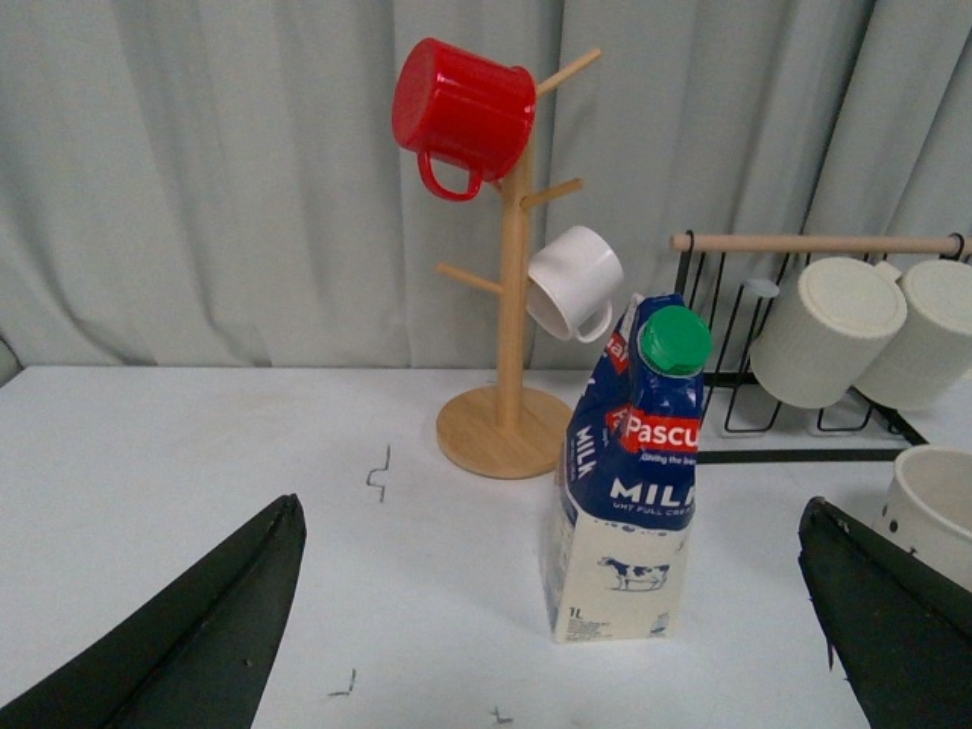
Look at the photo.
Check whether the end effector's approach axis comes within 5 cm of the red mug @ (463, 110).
Yes.

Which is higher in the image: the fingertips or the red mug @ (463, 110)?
The red mug @ (463, 110).

